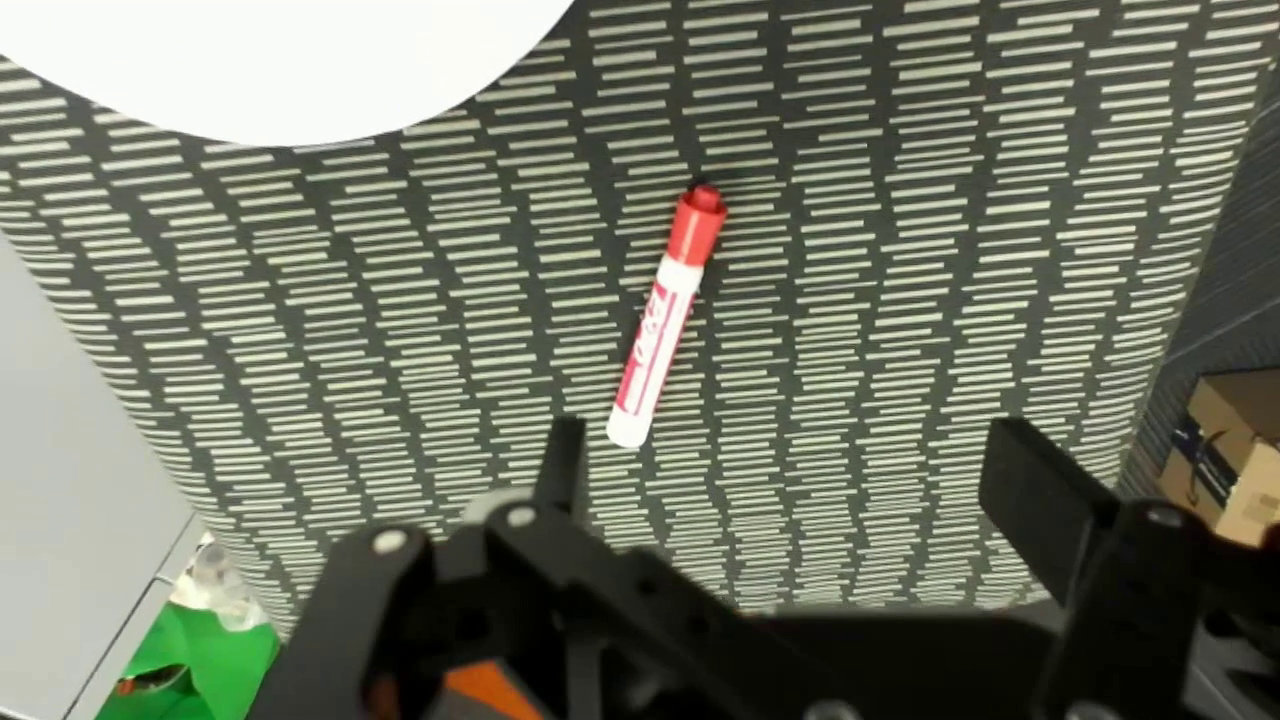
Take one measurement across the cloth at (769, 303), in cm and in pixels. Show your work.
Actual size: about 46.5 cm
Edge pixels: (69, 327), (1190, 290)
Size in the image = sqrt((1190 - 69)^2 + (327 - 290)^2) = 1122 px
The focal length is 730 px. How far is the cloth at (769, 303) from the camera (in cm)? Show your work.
Distance from the camera = focal length * actual size / size in the image = 730 * 46.5 / 1122 = 30.3 cm
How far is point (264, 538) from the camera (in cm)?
37.8
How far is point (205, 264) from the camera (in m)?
0.283
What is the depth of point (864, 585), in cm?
41.2
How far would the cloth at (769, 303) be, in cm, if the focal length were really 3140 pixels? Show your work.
Distance from the camera = focal length * actual size / size in the image = 3140 * 46.5 / 1122 = 130.1 cm
